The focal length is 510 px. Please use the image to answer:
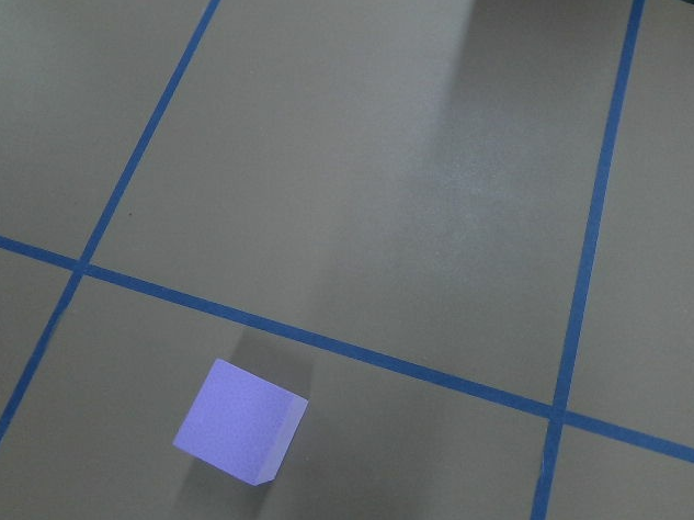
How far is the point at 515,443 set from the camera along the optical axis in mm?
369

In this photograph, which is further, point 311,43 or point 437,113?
point 311,43

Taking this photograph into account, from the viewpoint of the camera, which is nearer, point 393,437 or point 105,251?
point 393,437

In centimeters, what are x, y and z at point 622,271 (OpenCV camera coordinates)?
(21.8, 0.9, 40.1)

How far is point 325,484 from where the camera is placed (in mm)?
370

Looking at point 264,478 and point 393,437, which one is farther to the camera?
point 393,437

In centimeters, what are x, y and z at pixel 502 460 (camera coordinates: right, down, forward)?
(11.2, 14.5, 36.6)

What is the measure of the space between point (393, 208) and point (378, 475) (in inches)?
8.30

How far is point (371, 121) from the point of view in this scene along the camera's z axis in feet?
1.507

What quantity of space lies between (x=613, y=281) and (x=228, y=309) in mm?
309

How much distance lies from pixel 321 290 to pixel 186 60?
10.65 inches

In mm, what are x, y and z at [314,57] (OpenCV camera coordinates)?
(-32, -194, 485)

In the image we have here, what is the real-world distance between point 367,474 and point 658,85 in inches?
16.37

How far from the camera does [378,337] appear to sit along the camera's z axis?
1.312 feet

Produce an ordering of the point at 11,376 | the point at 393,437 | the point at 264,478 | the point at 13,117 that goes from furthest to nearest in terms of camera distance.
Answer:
1. the point at 13,117
2. the point at 11,376
3. the point at 393,437
4. the point at 264,478

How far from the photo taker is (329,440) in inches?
14.92

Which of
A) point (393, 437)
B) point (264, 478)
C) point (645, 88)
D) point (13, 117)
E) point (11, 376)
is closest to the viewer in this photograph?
point (264, 478)

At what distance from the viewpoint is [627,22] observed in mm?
471

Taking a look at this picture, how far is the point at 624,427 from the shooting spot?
36.7 centimetres

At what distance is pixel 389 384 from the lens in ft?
1.273

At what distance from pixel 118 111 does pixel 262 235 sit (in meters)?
0.196

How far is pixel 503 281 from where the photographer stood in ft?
1.332

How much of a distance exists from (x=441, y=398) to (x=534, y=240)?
0.149 meters
